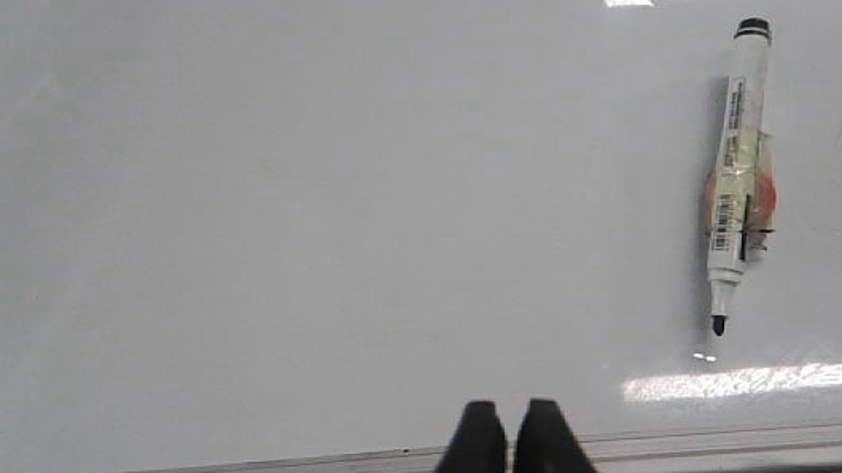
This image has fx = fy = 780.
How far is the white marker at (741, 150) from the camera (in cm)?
34.7
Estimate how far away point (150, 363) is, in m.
0.35
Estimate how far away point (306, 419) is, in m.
0.33
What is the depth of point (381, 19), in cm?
38.7
